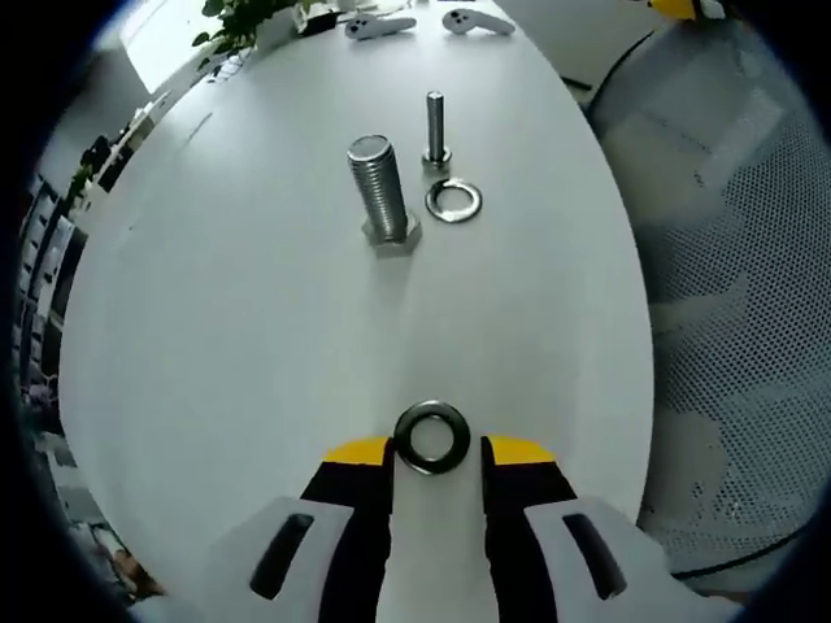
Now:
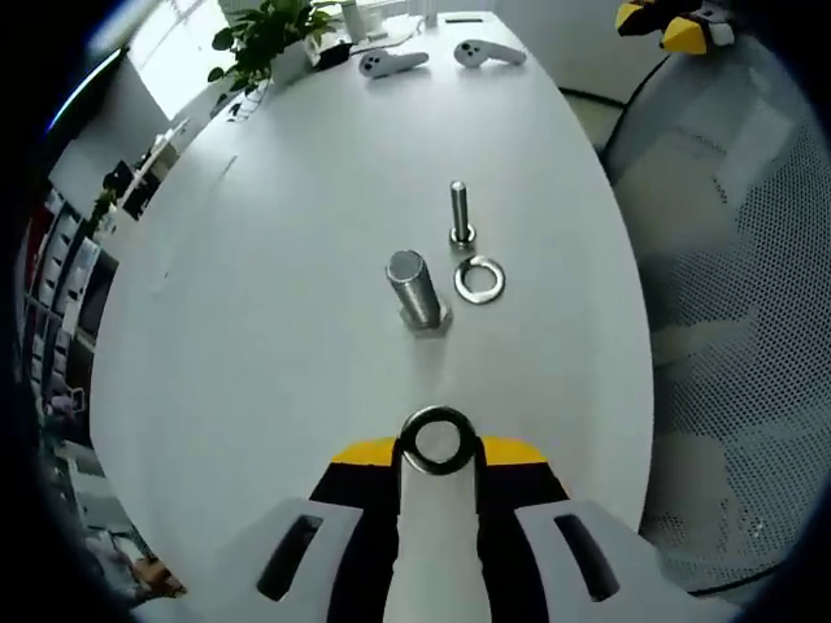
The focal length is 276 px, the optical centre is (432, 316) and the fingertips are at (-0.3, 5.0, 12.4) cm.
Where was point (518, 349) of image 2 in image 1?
[497, 273]
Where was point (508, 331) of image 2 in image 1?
[482, 252]
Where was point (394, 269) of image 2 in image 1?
[355, 150]
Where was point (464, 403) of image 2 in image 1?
[431, 340]
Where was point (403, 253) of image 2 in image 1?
[368, 138]
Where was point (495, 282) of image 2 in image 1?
[470, 202]
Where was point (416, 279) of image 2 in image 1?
[380, 160]
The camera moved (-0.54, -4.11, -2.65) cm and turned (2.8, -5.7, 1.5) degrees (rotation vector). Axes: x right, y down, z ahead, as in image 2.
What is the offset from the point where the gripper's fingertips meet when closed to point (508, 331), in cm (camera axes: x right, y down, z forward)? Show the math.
In image 1: (482, 252)
Lens distortion: small
Corrected for the turn = (482, 252) rotated by (-2.8, 5.7, -1.5) degrees = (509, 263)
Shift in y = 263 − 331 = -68 px
Pixels from centre = 263 − 316 = -53 px
Depth = (focal length × move down − pixels from centre × move ahead) / shift = (276 × (-4.11) − (-53) × (-2.65)) / (-68) = (-1134.36 − 140.45) / (-68) = -1274.81 / (-68) = 18.7 cm
Right of the camera = (x − centre x) × depth / focal length = (508 − 432) × 18.7 / 276 = 5.1 cm
Down from the camera = (y − centre y) × depth / focal length = (331 − 316) × 18.7 / 276 = 1.0 cm
From the fingertips = (right, down, depth) − fingertips = (5.1, 1.0, 18.7) − (-0.3, 5.0, 12.4) = (5.4, -4.0, 6.3) cm
Would closing now pinch that exact spot? no
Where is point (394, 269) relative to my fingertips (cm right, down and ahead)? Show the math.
In image 1: (355, 150)
Lens distortion: too large to triangulate
Estimated depth ≈ 12.9 cm
Right of the camera ≈ -1.9 cm
Down from the camera ≈ -2.3 cm
From the fingertips = (right, down, depth) − fingertips = (-1.9, -2.3, 12.9) − (-0.3, 5.0, 12.4) = (-1.6, -7.3, 0.5) cm
Would closing now pinch that exact spot? no
